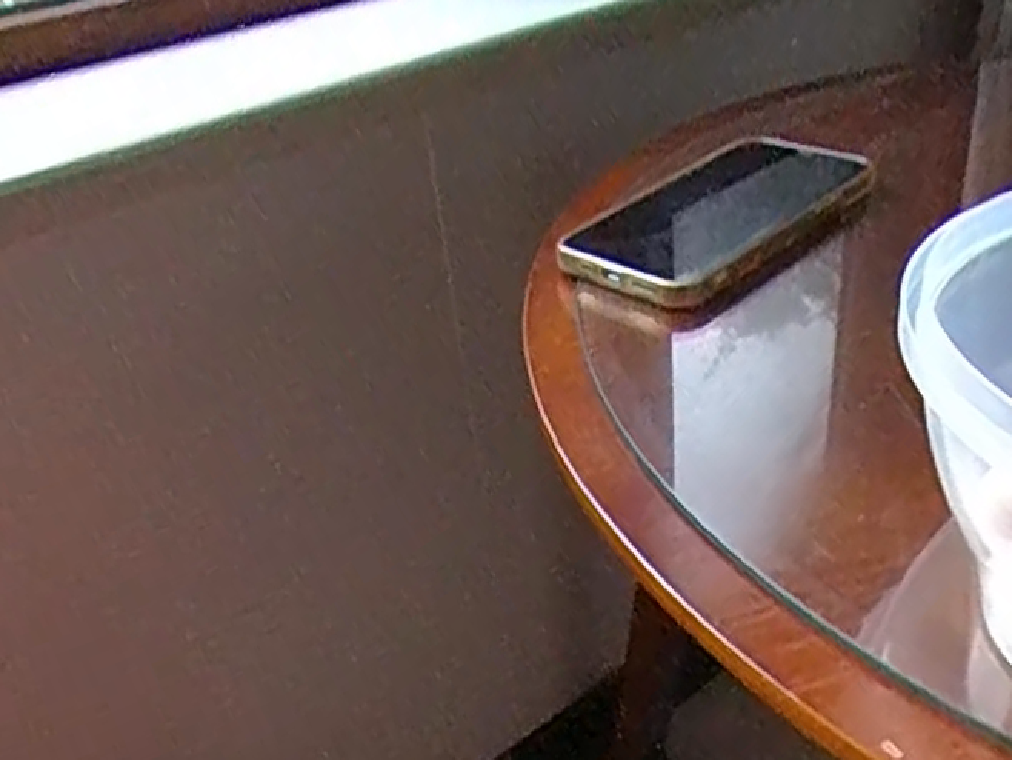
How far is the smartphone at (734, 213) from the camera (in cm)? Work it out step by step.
Edges: (603, 288), (850, 152)
True size across the view ≈ 12.3 cm
Apparent size = sqrt((850 - 603)^2 + (288 - 152)^2) = 282 px
Focal length ≈ 960 px
Distance from the camera = focal length * true size / apparent size = 960 * 12.3 / 282 = 41.9 cm
